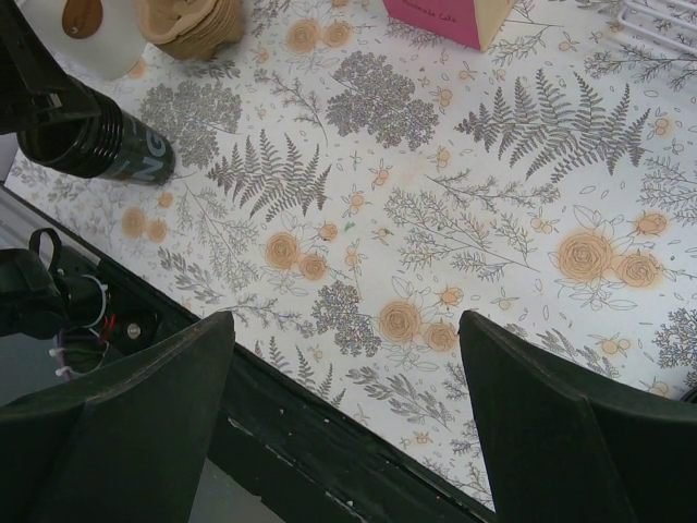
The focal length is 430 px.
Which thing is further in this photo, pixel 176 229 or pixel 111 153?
pixel 176 229

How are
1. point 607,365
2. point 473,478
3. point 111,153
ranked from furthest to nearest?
1. point 111,153
2. point 473,478
3. point 607,365

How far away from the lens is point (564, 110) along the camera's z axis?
0.38 metres

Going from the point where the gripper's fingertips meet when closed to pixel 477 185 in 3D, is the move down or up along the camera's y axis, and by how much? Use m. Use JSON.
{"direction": "up", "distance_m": 0.094}

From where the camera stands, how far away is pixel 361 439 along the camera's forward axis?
0.42m

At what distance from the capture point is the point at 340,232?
440mm

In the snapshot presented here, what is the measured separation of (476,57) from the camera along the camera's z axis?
0.40 meters

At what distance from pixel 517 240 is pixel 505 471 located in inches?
12.12

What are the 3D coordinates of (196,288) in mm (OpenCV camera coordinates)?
(-177, 25, 498)

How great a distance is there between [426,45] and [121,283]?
45.3 centimetres

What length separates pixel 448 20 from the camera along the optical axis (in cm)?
38.4

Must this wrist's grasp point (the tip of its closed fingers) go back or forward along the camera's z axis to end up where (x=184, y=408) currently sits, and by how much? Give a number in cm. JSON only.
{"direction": "back", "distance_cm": 4.3}

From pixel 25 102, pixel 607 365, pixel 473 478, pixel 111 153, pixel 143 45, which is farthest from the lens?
pixel 143 45

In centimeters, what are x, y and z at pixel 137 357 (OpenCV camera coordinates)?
(-4.9, 2.1, 9.9)

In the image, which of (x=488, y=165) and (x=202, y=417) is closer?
(x=202, y=417)

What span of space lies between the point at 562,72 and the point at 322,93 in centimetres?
23.3

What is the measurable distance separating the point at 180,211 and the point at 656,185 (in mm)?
484

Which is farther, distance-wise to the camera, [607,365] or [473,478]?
[473,478]

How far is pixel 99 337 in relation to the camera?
20.99 inches

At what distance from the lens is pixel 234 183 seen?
48.8 centimetres

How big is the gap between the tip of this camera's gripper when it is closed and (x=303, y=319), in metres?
0.31

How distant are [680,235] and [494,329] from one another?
317 mm

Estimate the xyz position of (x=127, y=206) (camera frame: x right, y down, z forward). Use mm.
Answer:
(-281, -76, 541)

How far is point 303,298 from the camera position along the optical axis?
450 mm

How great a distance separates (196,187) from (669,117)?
47.3cm

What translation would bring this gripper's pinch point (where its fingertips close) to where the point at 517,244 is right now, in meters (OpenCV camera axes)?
(0.153, -0.039, 0.233)

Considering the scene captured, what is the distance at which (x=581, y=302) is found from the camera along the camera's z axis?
14.26 inches
